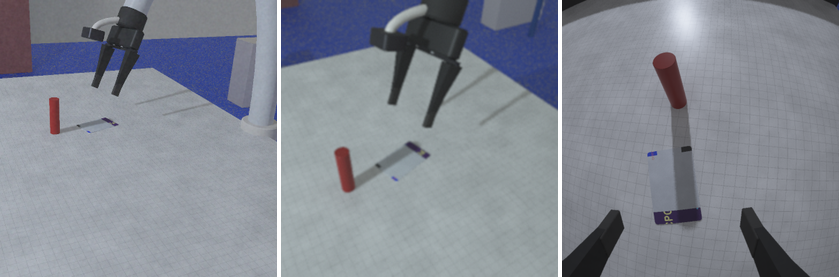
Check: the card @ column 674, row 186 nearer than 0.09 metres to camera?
no
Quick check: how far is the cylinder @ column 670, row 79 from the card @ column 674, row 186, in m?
0.11
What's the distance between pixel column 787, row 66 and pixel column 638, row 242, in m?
0.32
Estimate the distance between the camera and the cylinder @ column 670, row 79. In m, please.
0.15
